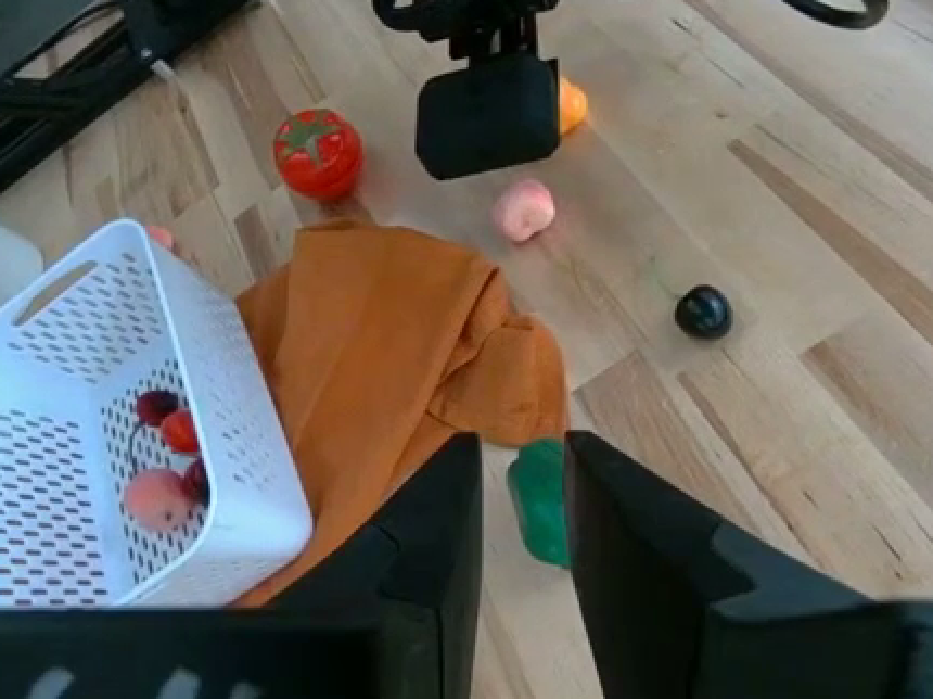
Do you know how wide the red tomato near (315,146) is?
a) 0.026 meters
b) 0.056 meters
b) 0.056 meters
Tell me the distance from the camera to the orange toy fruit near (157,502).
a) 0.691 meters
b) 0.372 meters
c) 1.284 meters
b) 0.372 meters
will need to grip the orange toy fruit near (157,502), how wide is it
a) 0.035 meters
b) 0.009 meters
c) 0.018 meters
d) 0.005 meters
a) 0.035 meters
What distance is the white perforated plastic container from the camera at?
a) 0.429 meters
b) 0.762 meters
a) 0.429 meters
